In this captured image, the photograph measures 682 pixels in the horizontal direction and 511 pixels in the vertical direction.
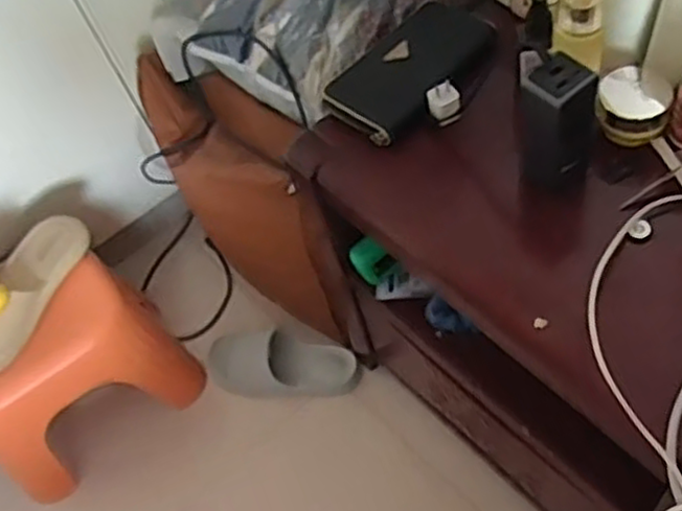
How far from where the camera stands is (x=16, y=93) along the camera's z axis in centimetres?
117.2

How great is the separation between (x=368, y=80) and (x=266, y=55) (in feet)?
0.73

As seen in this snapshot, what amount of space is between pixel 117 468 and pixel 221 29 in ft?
2.34

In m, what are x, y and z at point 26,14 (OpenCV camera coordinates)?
(-0.412, -0.322, 1.115)

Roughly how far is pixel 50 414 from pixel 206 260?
1.397ft

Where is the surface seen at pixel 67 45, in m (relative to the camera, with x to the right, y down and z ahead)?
(-0.378, -0.296, 1.167)

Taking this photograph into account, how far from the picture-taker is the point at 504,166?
864 mm

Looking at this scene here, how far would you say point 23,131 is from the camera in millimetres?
1205

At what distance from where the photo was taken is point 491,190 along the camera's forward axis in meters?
0.85

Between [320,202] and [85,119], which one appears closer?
[320,202]

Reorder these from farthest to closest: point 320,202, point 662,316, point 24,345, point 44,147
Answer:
point 44,147
point 24,345
point 320,202
point 662,316

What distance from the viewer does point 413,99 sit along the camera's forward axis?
0.84 m

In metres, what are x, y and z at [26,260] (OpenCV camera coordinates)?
(-0.437, 0.011, 1.157)

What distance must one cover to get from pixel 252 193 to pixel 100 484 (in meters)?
0.56

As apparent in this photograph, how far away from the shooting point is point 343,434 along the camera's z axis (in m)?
1.23

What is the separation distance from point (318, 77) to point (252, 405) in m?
0.56

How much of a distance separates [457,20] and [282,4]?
0.802ft

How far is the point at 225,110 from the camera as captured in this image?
1165 mm

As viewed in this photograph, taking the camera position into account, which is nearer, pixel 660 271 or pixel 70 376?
pixel 660 271

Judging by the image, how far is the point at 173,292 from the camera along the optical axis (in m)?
1.44

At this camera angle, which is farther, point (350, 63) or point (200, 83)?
point (200, 83)

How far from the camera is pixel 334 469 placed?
4.004 feet

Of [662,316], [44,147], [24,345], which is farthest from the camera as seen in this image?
[44,147]
